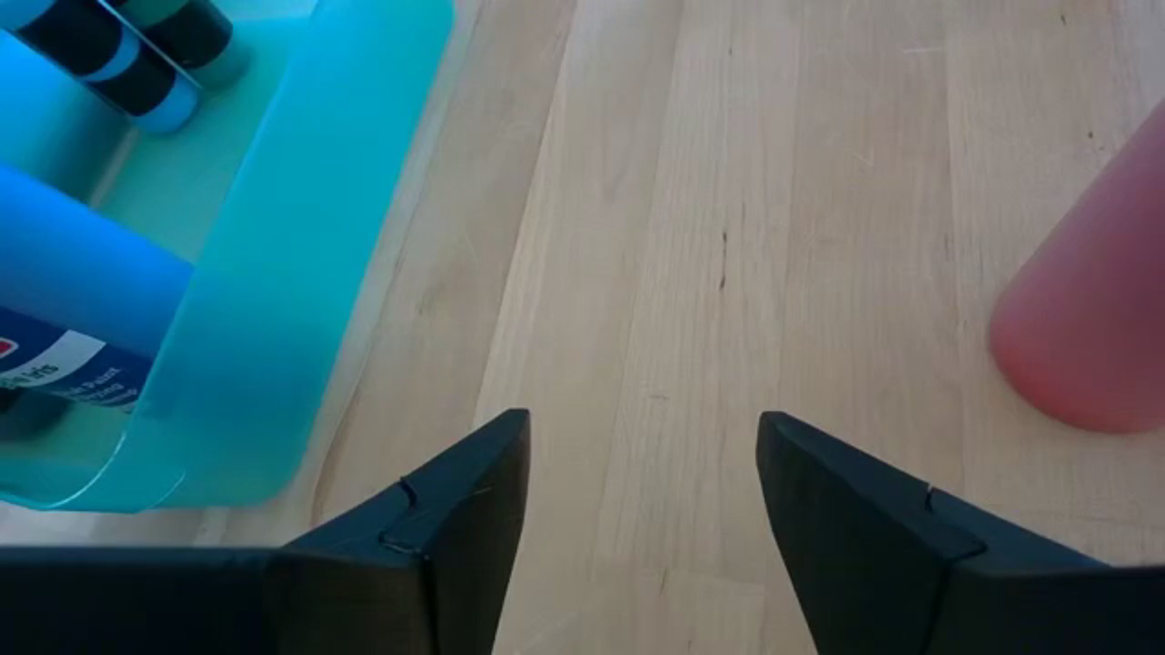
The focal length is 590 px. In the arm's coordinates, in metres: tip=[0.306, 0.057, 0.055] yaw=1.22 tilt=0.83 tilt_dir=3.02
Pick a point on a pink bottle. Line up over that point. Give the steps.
Pink bottle: at (1078, 321)
Spot straight below the gripper: (681, 497)
Offset right in the picture ≈ 0.090 m
Offset up in the picture ≈ 0.024 m
Picture right, in the arm's axes = (cos(yaw), sin(yaw)) = (cos(1.22), sin(1.22)) = (0.344, 0.939)
Picture up, in the arm's axes = (-sin(yaw), cos(yaw)) = (-0.939, 0.344)
Move = offset right · picture right + offset up · picture up = 0.090 · (0.344, 0.939) + 0.024 · (-0.939, 0.344) = (0.008, 0.093) m
Target = tip + move = (0.306, 0.057) + (0.008, 0.093) = (0.314, 0.150) m
Distance to move = √(0.008² + 0.093²) = 0.093 m
Lined up before moving (within 0.02 m)? 0.093 ≥ 0.02, so no
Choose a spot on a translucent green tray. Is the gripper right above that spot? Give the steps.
Translucent green tray: at (257, 191)
Spot straight below the gripper: (681, 497)
Offset right in the picture ≈ -0.108 m
Offset up in the picture ≈ 0.079 m
Picture right, in the arm's axes = (cos(yaw), sin(yaw)) = (cos(1.22), sin(1.22)) = (0.344, 0.939)
Picture up, in the arm's axes = (-sin(yaw), cos(yaw)) = (-0.939, 0.344)
Move = offset right · picture right + offset up · picture up = -0.108 · (0.344, 0.939) + 0.079 · (-0.939, 0.344) = (-0.111, -0.074) m
Target = tip + move = (0.306, 0.057) + (-0.111, -0.074) = (0.195, -0.017) m
Distance to move = √((-0.111)² + (-0.074)²) = 0.133 m
Lined up (within 0.02 m)? 0.133 ≥ 0.02, so no
